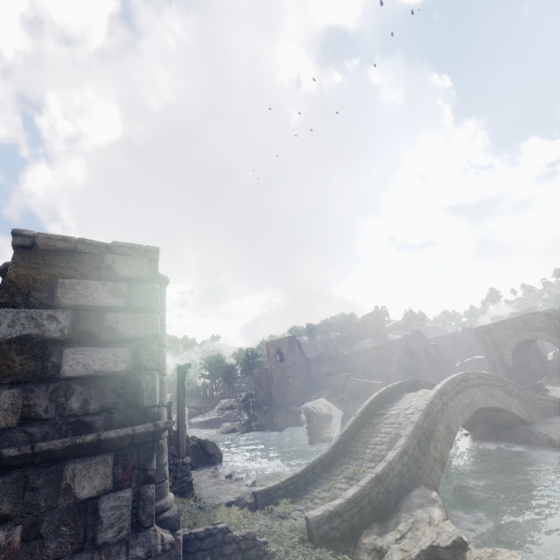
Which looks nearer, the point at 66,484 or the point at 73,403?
the point at 66,484

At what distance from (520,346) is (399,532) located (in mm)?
23682

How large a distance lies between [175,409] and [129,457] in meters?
80.0

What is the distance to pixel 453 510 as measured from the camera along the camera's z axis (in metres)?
9.73

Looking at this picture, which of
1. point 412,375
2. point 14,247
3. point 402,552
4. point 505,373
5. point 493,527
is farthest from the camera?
point 412,375

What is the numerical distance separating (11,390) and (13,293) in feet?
5.50

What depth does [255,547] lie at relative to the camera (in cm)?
600

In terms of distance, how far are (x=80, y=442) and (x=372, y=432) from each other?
1253cm

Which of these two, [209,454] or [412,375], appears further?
[412,375]

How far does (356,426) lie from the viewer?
45.9 feet

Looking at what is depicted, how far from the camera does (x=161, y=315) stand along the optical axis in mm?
6715

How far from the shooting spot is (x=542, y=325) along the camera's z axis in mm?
22062

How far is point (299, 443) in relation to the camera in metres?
29.1

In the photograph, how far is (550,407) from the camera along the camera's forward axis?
53.6ft

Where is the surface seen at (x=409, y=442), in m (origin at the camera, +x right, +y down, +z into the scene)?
(4.84, 6.08, 10.49)

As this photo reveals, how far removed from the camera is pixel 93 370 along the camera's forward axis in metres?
5.03

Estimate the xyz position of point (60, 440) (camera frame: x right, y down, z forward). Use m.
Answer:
(-3.41, 2.50, 4.36)

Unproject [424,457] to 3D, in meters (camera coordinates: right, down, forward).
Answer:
(5.46, 6.68, 10.56)

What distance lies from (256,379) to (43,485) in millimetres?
53260

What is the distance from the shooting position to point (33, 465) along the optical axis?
425 centimetres

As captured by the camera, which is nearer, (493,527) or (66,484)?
(66,484)

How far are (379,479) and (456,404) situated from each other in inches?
223

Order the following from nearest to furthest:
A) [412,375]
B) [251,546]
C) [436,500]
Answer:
[251,546] < [436,500] < [412,375]
